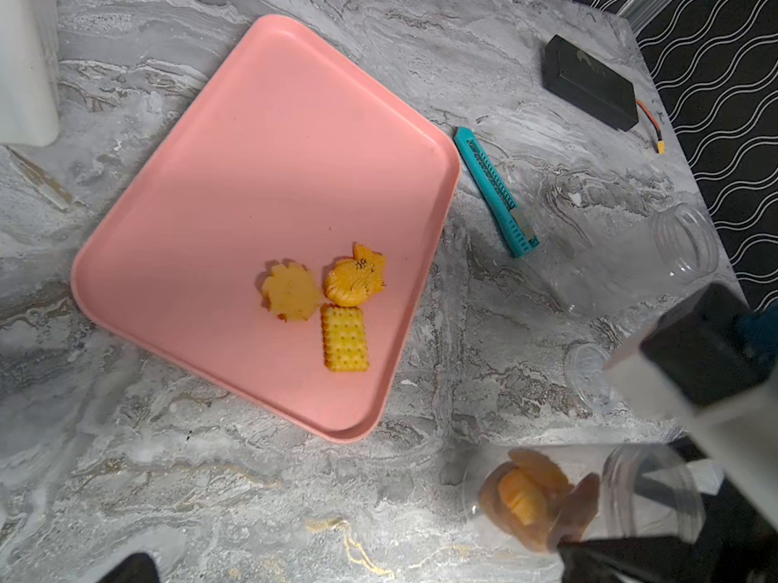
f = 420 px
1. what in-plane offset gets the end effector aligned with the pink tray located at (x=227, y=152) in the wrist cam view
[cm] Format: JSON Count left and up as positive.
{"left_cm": 10.5, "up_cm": 6.5}
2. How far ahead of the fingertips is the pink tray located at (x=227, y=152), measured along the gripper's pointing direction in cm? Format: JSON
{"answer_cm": 29.0}
